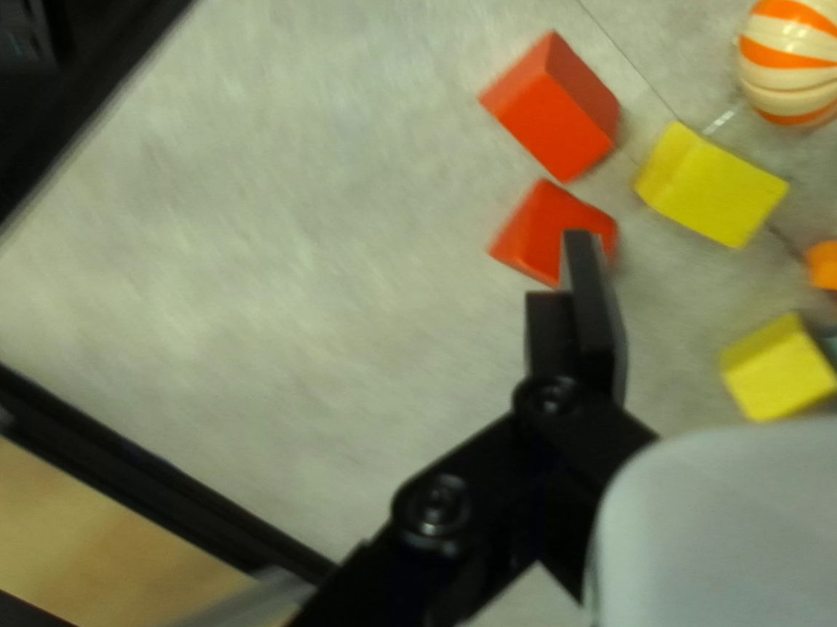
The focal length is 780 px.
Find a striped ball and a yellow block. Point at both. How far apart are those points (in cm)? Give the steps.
Striped ball: at (810, 45), depth ≈ 25.0 cm
Yellow block: at (709, 186), depth ≈ 28.9 cm
Gap across the image ≈ 4.8 cm
Depth gap = 28.9 − 25.0 = 3.9 cm
Distance = √(gap across the image² + depth gap²) = √(4.8² + 3.9²) = 6.2 cm
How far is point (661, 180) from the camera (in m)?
0.294
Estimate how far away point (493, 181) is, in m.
0.325
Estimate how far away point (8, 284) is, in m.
0.347
